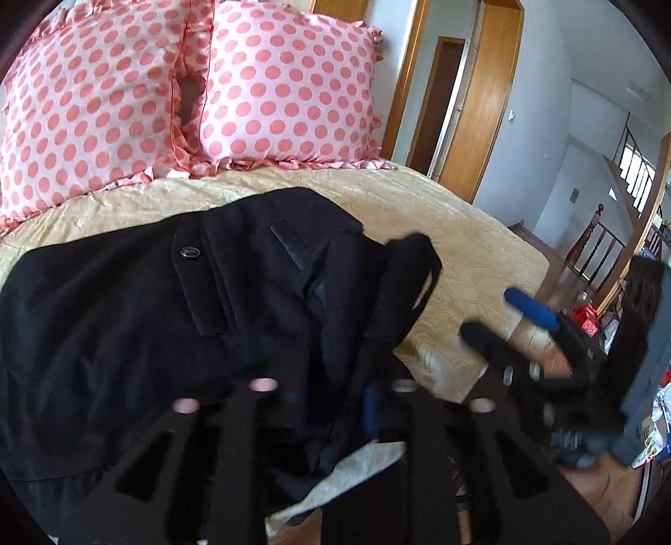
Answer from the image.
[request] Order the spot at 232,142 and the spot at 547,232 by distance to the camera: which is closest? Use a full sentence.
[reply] Measured from the camera, the closer of the spot at 232,142 and the spot at 547,232 is the spot at 232,142.
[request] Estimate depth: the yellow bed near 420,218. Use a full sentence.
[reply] The range from the camera to the yellow bed near 420,218 is 0.375 m.
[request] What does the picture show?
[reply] A wrist or gripper camera view of a black garment on a bed with a pale yellow cover and pink polka dot pillows, with a doorway and stairs beyond.
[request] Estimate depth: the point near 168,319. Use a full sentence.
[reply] From the viewpoint of this photo, the point near 168,319 is 0.117 m away.
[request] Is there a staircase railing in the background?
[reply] Yes, a railing with dark balusters is visible in the background.
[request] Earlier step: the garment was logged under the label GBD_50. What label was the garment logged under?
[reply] The garment was logged under GBD_50.
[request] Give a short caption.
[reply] Black garment on a bed beside a gripper
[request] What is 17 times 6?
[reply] 17 times 6 is 102.
